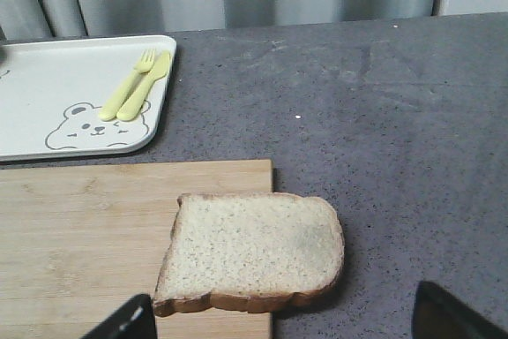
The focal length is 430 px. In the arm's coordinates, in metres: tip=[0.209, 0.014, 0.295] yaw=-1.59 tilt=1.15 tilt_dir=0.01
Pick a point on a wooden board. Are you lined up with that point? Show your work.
Wooden board: at (85, 229)
Going straight down, the gripper lands: below the image
Gap right in the image ≈ -0.185 m
Gap up in the image ≈ 0.191 m
Image right, in the arm's axes = (cos(yaw), sin(yaw)) = (cos(-1.59), sin(-1.59)) = (-0.019, -1.000)
Image up, in the arm's axes = (-sin(yaw), cos(yaw)) = (1.000, -0.019)
Move = gap right × image right + gap up × image up = -0.185 × (-0.019, -1.000) + 0.191 × (1.000, -0.019) = (0.195, 0.181) m
Target = tip + move = (0.209, 0.014) + (0.195, 0.181) = (0.404, 0.195) m
Distance to move = √(0.195² + 0.181²) = 0.266 m
Lined up (within 0.02 m)? 0.266 ≥ 0.02, so no
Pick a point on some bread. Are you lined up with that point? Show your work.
Bread: at (256, 252)
Going straight down, the gripper lands: below the image
Gap right in the image ≈ -0.034 m
Gap up in the image ≈ 0.148 m
Image right, in the arm's axes = (cos(yaw), sin(yaw)) = (cos(-1.59), sin(-1.59)) = (-0.019, -1.000)
Image up, in the arm's axes = (-sin(yaw), cos(yaw)) = (1.000, -0.019)
Move = gap right × image right + gap up × image up = -0.034 × (-0.019, -1.000) + 0.148 × (1.000, -0.019) = (0.149, 0.031) m
Target = tip + move = (0.209, 0.014) + (0.149, 0.031) = (0.358, 0.045) m
Distance to move = √(0.149² + 0.031²) = 0.152 m
Lined up (within 0.02 m)? 0.152 ≥ 0.02, so no
